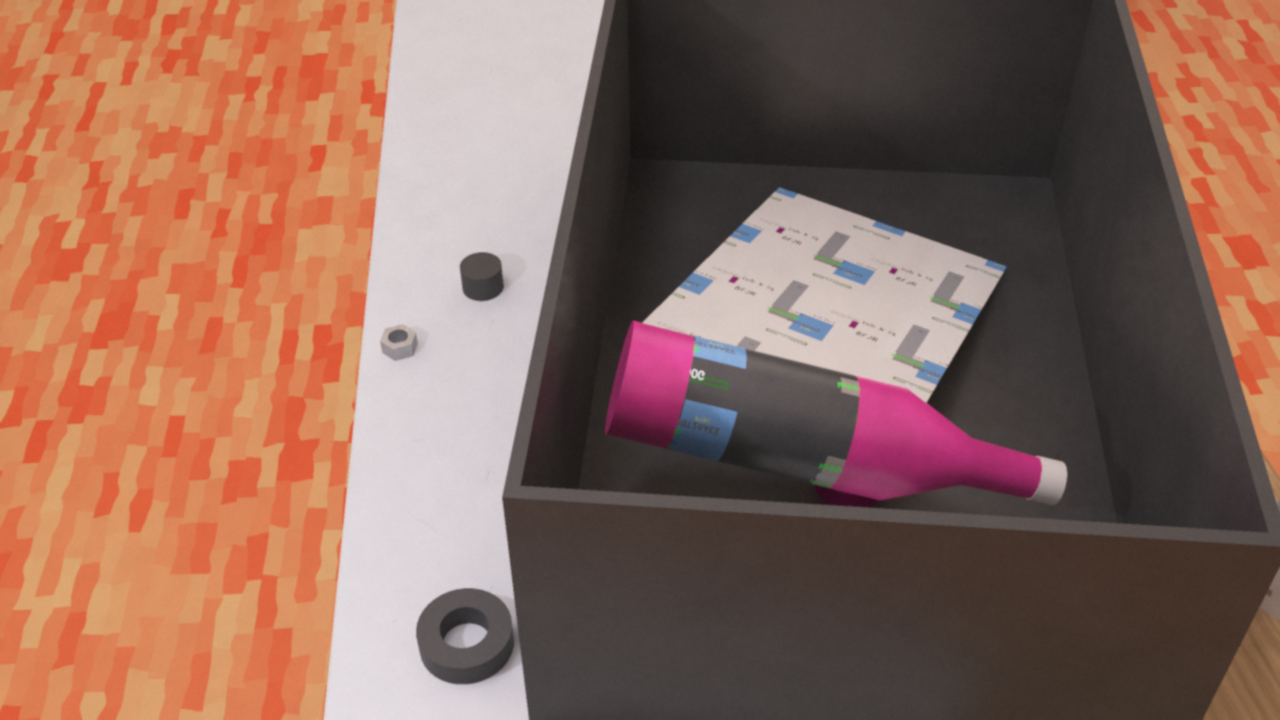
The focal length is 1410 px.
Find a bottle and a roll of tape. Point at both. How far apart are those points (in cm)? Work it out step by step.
Bottle: at (805, 422), depth ≈ 88.8 cm
Roll of tape: at (467, 658), depth ≈ 90.4 cm
Difference across the image ≈ 26.3 cm
Depth difference = 90.4 − 88.8 = 1.6 cm
Total distance = √(difference across the image² + depth difference²) = √(26.3² + 1.6²) = 26.3 cm
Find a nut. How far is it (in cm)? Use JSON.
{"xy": [399, 336], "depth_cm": 113.7}
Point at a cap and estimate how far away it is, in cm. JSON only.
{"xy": [481, 276], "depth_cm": 116.0}
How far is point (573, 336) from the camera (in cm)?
94.1
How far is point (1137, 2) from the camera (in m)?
2.981
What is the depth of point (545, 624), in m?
0.814
